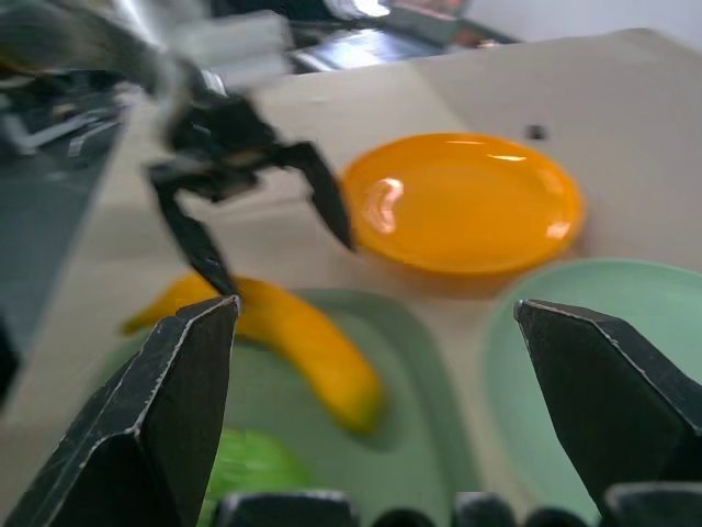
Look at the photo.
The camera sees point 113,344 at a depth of 276 mm.
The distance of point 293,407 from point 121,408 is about 184 mm.
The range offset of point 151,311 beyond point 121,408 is 207 mm.
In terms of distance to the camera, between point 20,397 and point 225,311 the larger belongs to point 20,397.
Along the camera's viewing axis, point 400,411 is 229 mm out.
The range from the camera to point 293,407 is 235 mm.
